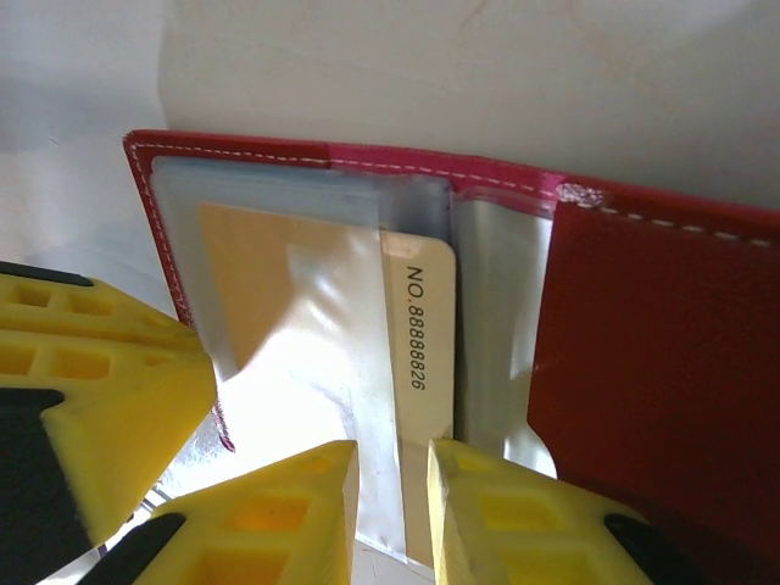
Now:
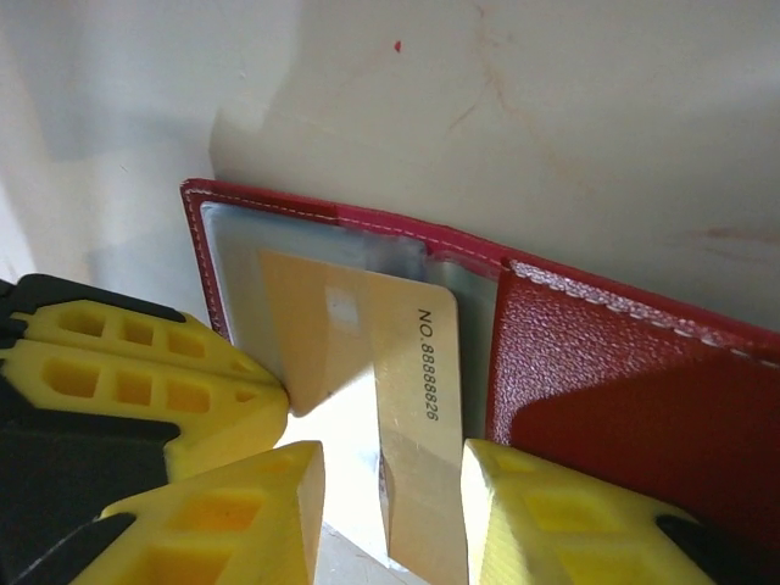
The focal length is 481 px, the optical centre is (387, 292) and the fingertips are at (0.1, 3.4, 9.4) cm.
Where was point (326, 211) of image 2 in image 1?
[314, 153]
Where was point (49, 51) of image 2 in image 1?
out of view
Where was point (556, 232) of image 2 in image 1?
[616, 145]
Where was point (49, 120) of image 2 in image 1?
out of view
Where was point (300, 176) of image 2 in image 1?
[274, 114]
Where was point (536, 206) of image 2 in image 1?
[589, 115]
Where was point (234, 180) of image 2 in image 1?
[192, 128]
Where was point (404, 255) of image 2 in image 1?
[422, 197]
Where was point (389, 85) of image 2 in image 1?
out of view
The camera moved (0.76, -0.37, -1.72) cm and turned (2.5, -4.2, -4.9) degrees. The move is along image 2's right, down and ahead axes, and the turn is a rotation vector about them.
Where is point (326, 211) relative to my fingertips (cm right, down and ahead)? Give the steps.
Same point in image 1: (314, 153)
Lens distortion: small
With the camera's turn undone = (314, 153) rotated by (-2.5, 4.2, 4.9) degrees = (361, 172)
Shift in y = 172 - 211 = -39 px
Pixels from centre = 172 - 292 = -120 px
Depth = (focal length · move down - pixels from centre · move ahead) / shift = (481 · (-0.37) - (-120) · (-1.72)) / (-39) = (-177.97 - 206.4) / (-39) = -384.37 / (-39) = 9.9 cm
Right of the camera = (x - centre x) · depth / focal length = (326 - 387) · 9.9 / 481 = -1.3 cm
Down from the camera = (y - centre y) · depth / focal length = (211 - 292) · 9.9 / 481 = -1.7 cm
From the fingertips = (right, down, depth) - fingertips = (-1.3, -1.7, 9.9) - (0.1, 3.4, 9.4) = (-1.4, -5.1, 0.5) cm
Would the fingertips close on that exact spot? no
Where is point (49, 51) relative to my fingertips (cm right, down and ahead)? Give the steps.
Same point in image 1: out of view, so can't triangulate
Estimated depth ≈ 17.0 cm
Right of the camera ≈ -12.1 cm
Down from the camera ≈ -8.6 cm
From the fingertips = (right, down, depth) - fingertips = (-12.1, -8.6, 17.0) - (0.1, 3.4, 9.4) = (-12.2, -12.0, 7.6) cm
Would the fingertips close on that exact spot? no
